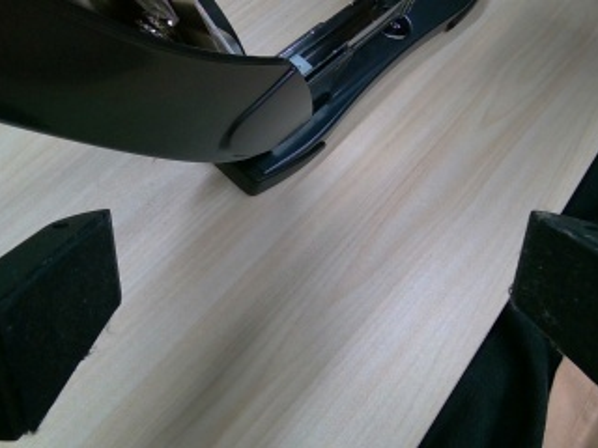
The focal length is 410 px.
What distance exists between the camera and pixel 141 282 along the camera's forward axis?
7.04 inches

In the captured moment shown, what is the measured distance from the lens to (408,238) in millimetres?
211

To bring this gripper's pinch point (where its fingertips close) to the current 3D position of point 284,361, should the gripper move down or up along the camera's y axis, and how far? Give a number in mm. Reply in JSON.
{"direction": "down", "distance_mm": 58}

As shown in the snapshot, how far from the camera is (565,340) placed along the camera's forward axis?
0.273ft

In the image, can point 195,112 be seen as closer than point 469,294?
Yes

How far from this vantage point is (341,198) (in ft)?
0.695

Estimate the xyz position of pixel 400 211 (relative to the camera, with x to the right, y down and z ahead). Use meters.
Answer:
(0.053, -0.006, 0.216)

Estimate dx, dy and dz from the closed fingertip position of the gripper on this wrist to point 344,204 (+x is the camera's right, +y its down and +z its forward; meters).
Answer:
(0.017, -0.012, 0.099)

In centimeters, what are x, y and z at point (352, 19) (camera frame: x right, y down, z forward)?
(2.6, -10.2, 20.2)

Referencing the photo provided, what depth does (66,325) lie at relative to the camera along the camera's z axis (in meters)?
0.070

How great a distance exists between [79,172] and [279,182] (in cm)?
9.7

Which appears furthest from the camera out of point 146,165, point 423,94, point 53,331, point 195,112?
point 423,94

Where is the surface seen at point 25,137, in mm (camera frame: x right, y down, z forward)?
(-134, -43, 194)

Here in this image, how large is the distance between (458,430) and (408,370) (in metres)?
0.043

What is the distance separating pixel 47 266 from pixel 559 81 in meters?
0.317

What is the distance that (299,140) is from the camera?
0.207m

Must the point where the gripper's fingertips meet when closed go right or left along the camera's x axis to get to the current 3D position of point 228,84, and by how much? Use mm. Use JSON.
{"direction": "left", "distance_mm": 24}

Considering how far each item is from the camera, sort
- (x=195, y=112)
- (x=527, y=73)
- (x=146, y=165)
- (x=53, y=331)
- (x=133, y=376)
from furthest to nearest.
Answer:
(x=527, y=73) → (x=146, y=165) → (x=133, y=376) → (x=195, y=112) → (x=53, y=331)

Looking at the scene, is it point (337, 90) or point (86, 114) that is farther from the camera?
point (337, 90)

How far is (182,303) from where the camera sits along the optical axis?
0.179 m

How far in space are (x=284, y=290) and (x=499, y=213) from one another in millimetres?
129

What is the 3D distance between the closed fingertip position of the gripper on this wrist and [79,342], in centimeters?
6.4

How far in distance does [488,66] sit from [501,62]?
0.011 metres

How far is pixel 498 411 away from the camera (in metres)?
0.208

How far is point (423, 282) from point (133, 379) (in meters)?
0.140

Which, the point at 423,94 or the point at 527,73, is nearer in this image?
the point at 423,94

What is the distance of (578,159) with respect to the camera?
25.1cm
